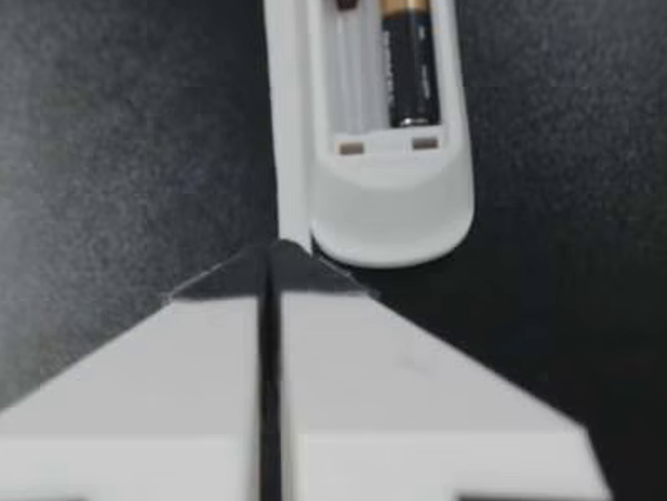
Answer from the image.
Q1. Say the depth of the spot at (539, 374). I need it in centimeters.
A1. 30.4cm

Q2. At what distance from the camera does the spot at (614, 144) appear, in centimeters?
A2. 32.0cm

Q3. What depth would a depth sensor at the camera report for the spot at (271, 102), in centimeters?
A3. 32.2cm

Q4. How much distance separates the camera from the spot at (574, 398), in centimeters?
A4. 30.3cm

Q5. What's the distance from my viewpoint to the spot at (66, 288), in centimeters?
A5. 30.8cm

